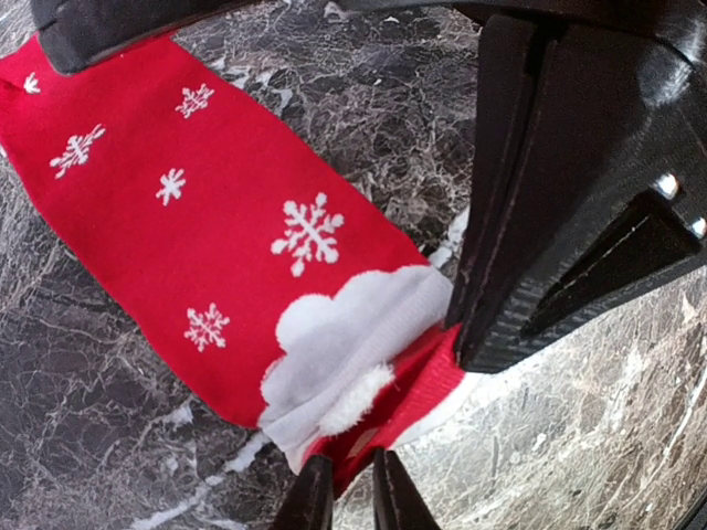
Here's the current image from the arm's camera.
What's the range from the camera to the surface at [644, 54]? 2.9 centimeters
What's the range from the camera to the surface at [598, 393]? 13.0 centimeters
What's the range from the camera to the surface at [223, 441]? 11.4 centimeters
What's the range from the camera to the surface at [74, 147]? 11.6 centimeters
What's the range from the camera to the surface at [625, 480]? 12.8 centimeters
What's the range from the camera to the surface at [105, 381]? 11.1 centimeters
